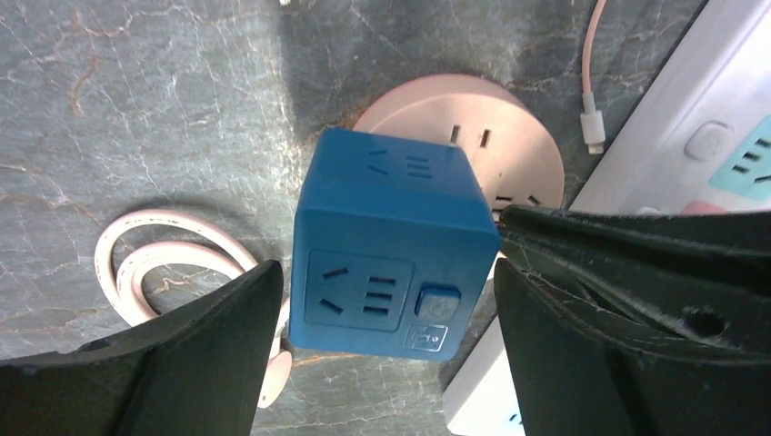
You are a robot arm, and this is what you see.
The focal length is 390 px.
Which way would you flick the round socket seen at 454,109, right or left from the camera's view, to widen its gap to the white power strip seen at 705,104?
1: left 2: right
1
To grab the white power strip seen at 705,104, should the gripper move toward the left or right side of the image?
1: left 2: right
2
